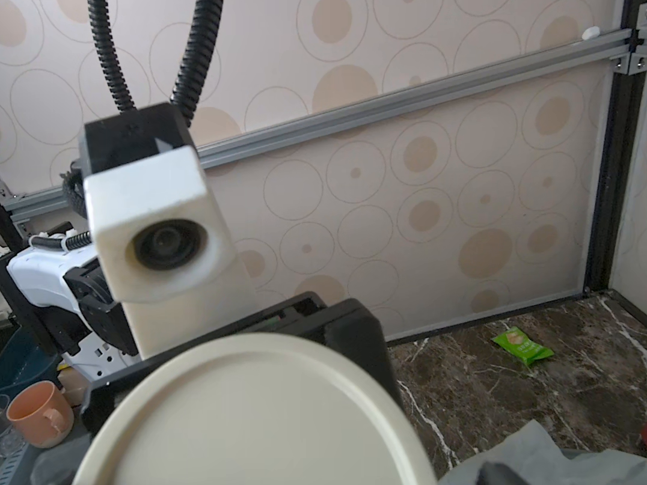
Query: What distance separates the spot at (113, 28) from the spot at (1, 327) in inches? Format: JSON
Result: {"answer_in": 41.4}
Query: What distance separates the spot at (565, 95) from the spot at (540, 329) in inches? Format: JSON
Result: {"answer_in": 14.8}
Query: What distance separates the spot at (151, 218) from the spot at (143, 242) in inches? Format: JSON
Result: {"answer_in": 0.4}
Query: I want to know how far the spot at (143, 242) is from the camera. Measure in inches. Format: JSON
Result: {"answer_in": 4.1}
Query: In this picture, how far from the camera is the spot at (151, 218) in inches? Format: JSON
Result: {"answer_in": 3.8}
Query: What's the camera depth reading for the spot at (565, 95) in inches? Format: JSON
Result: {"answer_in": 28.2}
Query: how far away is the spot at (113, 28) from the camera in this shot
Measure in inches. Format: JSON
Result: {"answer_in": 21.7}
